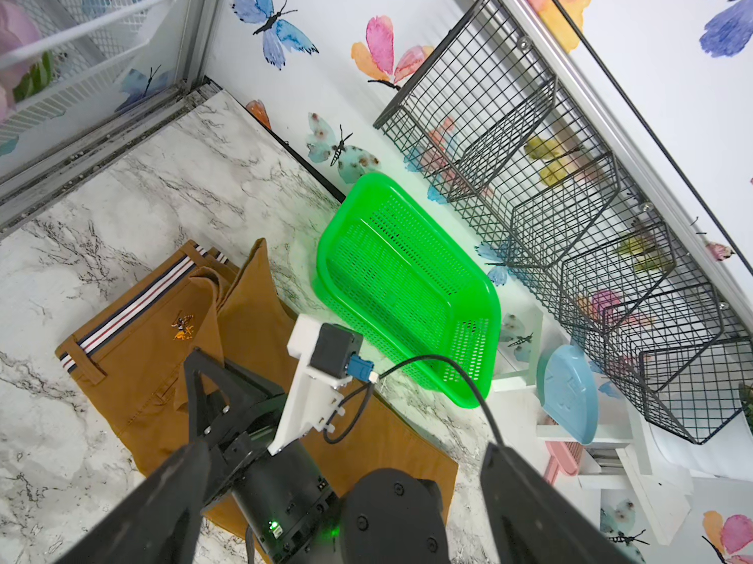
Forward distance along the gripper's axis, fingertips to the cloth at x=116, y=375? ~217 mm
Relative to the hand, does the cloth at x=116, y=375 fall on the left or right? left
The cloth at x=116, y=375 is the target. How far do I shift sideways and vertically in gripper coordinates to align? 244 mm left; 177 mm down
